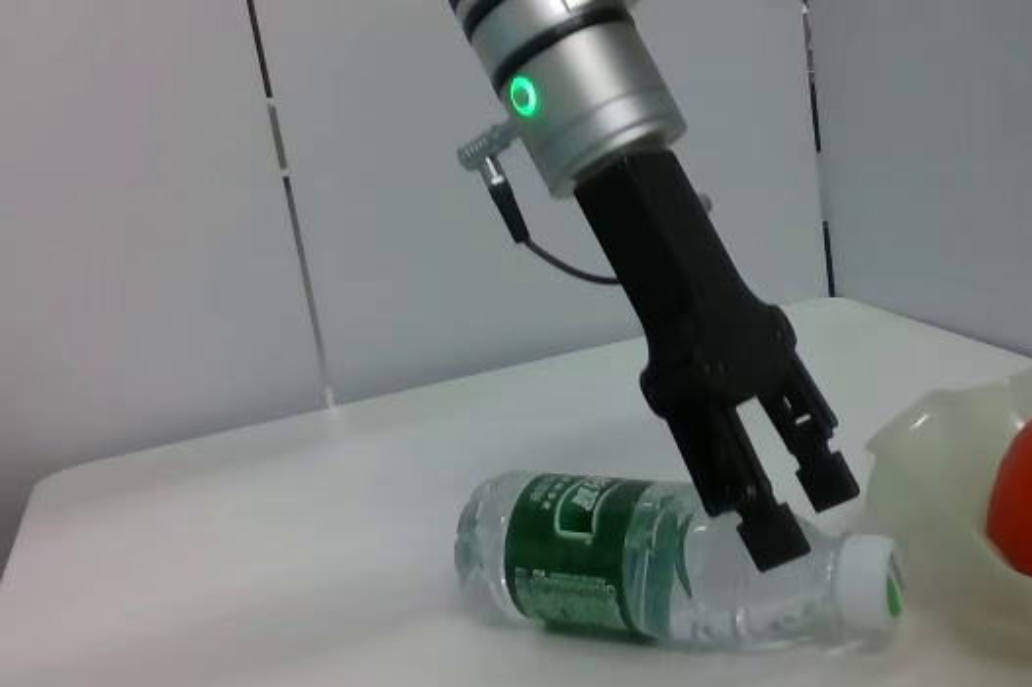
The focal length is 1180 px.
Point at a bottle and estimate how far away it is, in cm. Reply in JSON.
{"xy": [588, 554], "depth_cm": 45.1}
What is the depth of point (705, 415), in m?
0.38
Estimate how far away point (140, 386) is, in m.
0.82
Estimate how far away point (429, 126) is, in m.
0.85
